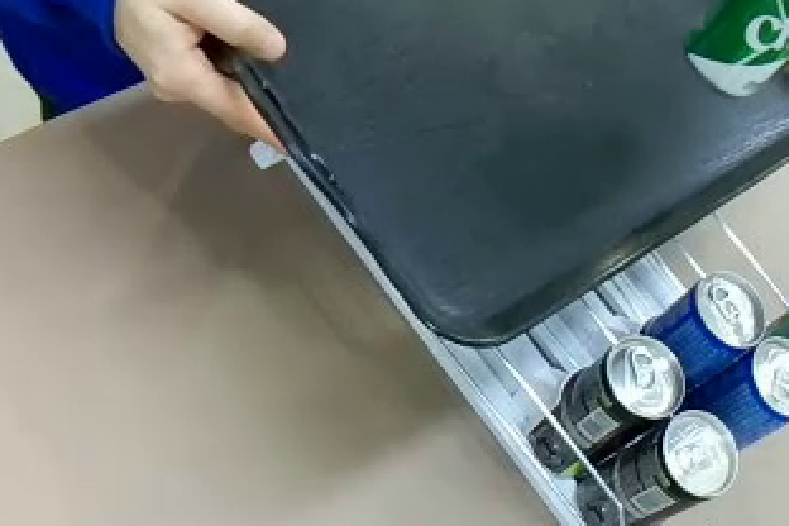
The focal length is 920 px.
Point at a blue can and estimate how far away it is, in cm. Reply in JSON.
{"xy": [714, 324], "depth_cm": 52.1}
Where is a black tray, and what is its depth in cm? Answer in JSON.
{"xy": [489, 92], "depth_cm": 50.7}
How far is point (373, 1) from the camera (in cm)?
51.2
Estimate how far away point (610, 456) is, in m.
0.55
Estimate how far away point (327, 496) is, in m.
0.56
